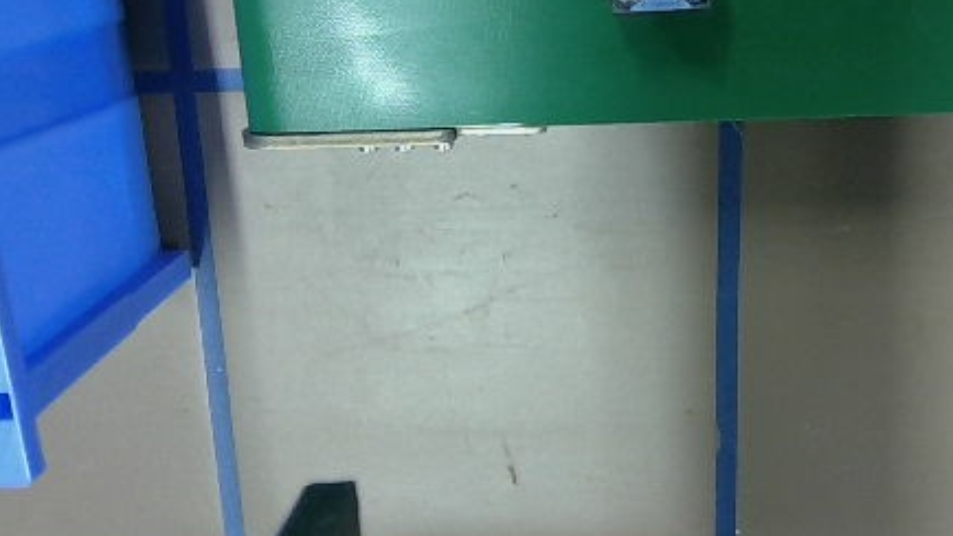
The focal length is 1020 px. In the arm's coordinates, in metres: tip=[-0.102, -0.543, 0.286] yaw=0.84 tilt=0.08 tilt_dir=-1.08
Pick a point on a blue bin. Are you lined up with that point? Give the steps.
Blue bin: at (31, 262)
Going straight down, the gripper lands at: (650, 144)
Gap right in the image ≈ -0.220 m
Gap up in the image ≈ -0.018 m
Image right, in the arm's axes = (cos(yaw), sin(yaw)) = (cos(0.84), sin(0.84)) = (0.667, 0.745)
Image up, in the arm's axes = (-sin(yaw), cos(yaw)) = (-0.745, 0.667)
Move = gap right · image right + gap up · image up = -0.220 · (0.667, 0.745) + (-0.018) · (-0.745, 0.667) = (-0.133, -0.176) m
New position = tip + move = (-0.102, -0.543) + (-0.133, -0.176) = (-0.235, -0.719) m
Length of the move = √((-0.133)² + (-0.176)²) = 0.221 m
Lined up (within 0.02 m)? 0.221 ≥ 0.02, so no
